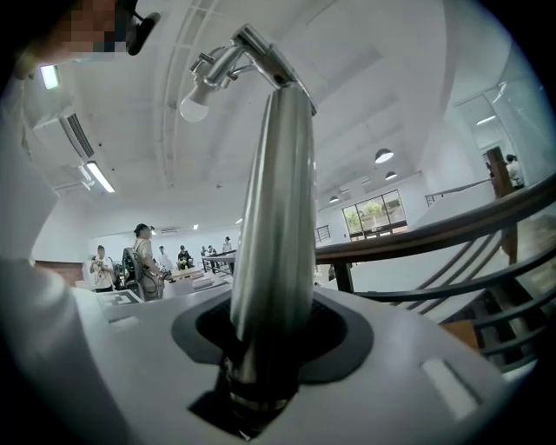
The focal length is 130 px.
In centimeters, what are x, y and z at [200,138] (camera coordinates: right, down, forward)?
(-171.6, -186.2, 245.1)

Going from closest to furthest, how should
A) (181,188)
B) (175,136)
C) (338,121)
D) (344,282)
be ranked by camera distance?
1. (344,282)
2. (175,136)
3. (338,121)
4. (181,188)

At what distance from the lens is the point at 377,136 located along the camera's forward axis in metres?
3.260

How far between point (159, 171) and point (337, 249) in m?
4.103

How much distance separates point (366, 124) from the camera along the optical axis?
2825mm

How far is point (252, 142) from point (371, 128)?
352.9 cm

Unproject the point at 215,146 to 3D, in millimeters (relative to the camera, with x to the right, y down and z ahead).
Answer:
(-1530, -1863, 2866)

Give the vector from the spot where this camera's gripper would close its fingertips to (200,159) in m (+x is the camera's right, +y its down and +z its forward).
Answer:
(-2.047, -1.716, 2.982)

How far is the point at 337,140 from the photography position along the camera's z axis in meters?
3.546

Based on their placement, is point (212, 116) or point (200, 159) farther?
point (200, 159)

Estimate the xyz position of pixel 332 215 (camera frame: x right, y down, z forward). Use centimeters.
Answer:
(287.5, -30.3, 646.5)

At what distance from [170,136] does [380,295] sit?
343.5cm

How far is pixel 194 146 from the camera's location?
2.590 meters

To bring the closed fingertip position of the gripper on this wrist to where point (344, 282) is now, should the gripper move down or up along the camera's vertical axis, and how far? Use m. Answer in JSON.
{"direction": "down", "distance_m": 0.207}

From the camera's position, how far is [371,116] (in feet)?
8.217

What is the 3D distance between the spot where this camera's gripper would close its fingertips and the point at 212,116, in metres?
3.131

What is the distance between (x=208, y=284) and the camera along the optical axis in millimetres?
1392

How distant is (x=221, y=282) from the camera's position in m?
1.390

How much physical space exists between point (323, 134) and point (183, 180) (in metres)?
4.500

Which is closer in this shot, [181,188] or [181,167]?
[181,167]

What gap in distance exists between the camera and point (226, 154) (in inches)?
129.17

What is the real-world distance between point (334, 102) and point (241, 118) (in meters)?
2.122

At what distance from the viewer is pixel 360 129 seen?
3.014 meters

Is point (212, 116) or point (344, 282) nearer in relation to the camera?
point (344, 282)

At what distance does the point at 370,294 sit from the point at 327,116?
147.90 inches

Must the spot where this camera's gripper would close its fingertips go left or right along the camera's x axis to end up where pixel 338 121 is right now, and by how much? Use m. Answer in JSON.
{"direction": "right", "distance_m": 1.647}

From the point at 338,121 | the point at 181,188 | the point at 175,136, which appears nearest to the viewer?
the point at 175,136
